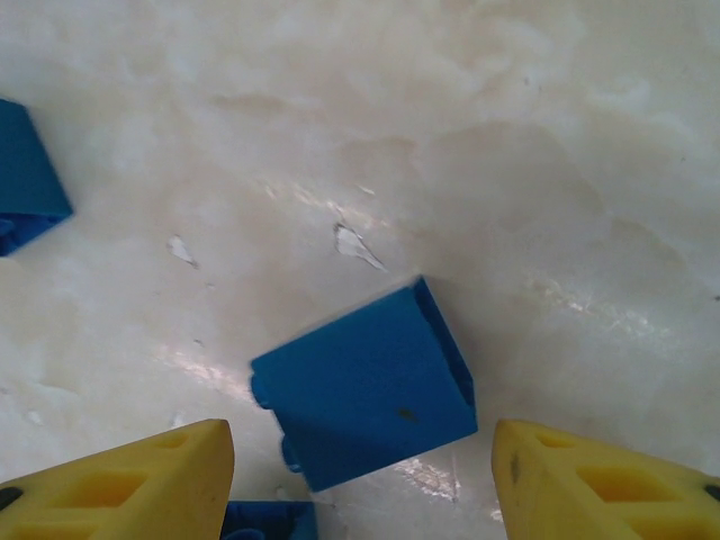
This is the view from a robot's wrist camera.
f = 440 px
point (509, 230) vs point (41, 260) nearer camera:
Point (509, 230)
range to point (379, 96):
11 cm
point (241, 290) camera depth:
13 cm
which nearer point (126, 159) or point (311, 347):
Point (311, 347)
